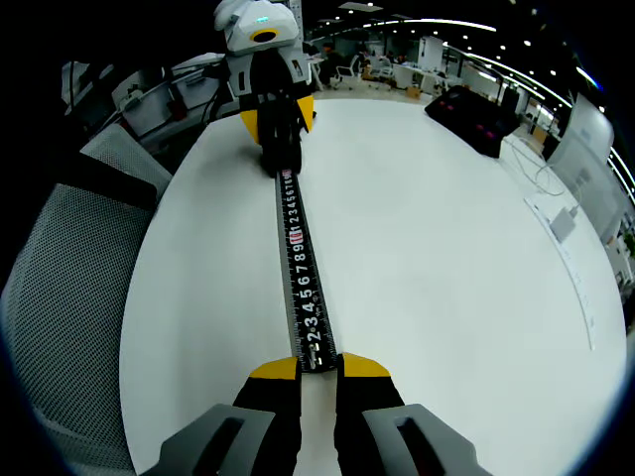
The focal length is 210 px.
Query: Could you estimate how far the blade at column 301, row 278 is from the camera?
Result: About 14.9 cm
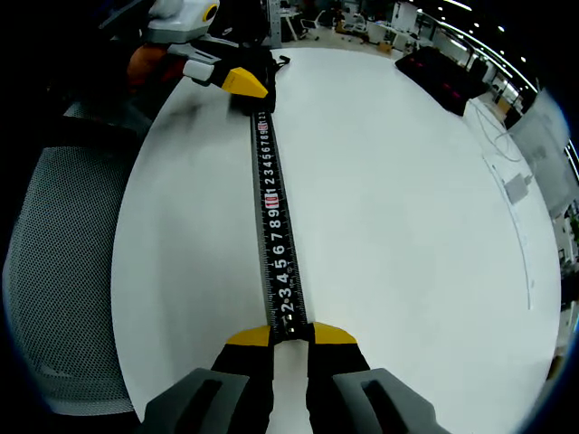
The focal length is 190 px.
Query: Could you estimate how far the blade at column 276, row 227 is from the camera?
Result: About 12.8 cm
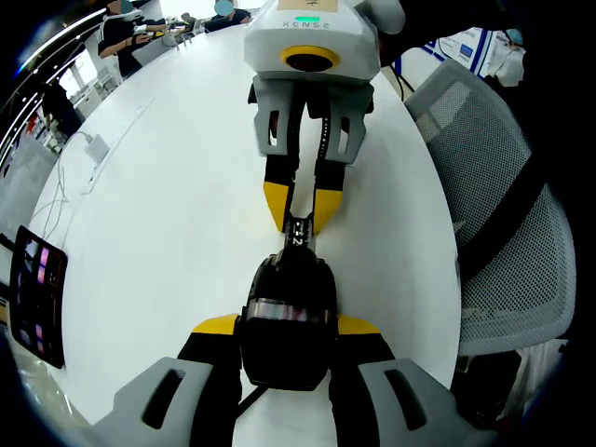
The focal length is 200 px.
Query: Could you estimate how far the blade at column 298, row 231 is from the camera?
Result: About 17.8 cm
